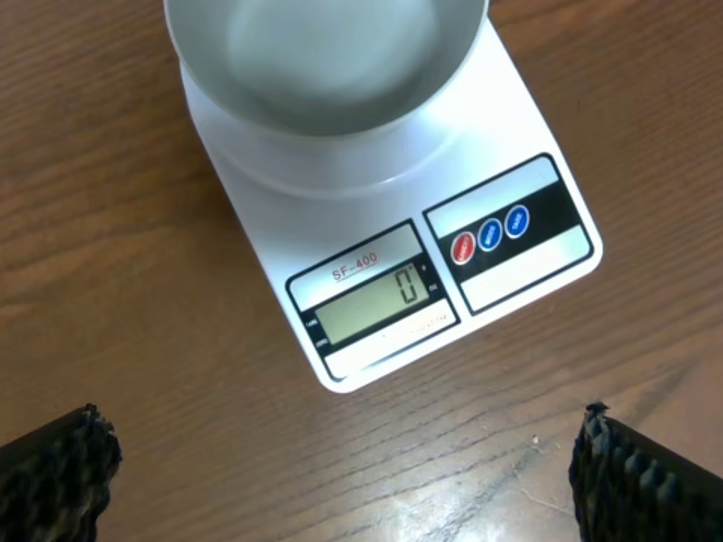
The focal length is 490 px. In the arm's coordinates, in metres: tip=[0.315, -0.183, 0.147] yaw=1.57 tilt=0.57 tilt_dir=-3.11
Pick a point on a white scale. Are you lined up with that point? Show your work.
White scale: at (419, 225)
Where the gripper would land: (351, 374)
Error right in the image ≈ 0.032 m
Error up in the image ≈ 0.071 m
Image right, in the arm's axes = (cos(yaw), sin(yaw)) = (cos(1.57), sin(1.57)) = (0.001, 1.000)
Image up, in the arm's axes = (-sin(yaw), cos(yaw)) = (-1.000, 0.001)
Move = error right * image right + error up * image up = 0.032 * (0.001, 1.000) + 0.071 * (-1.000, 0.001) = (-0.071, 0.032) m
Target = tip + move = (0.315, -0.183) + (-0.071, 0.032) = (0.244, -0.151) m
Length of the move = sqrt((-0.071)^2 + 0.032^2) = 0.078 m
Lined up (within 0.02 m)? 0.078 >= 0.02, so no
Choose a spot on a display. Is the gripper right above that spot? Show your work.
Display: at (392, 292)
Where the gripper would land: (351, 374)
Error right in the image ≈ 0.019 m
Error up in the image ≈ 0.039 m
Image right, in the arm's axes = (cos(yaw), sin(yaw)) = (cos(1.57), sin(1.57)) = (0.001, 1.000)
Image up, in the arm's axes = (-sin(yaw), cos(yaw)) = (-1.000, 0.001)
Move = error right * image right + error up * image up = 0.019 * (0.001, 1.000) + 0.039 * (-1.000, 0.001) = (-0.039, 0.019) m
Target = tip + move = (0.315, -0.183) + (-0.039, 0.019) = (0.276, -0.164) m
Length of the move = sqrt((-0.039)^2 + 0.019^2) = 0.043 m
Lined up (within 0.02 m)? 0.043 >= 0.02, so no
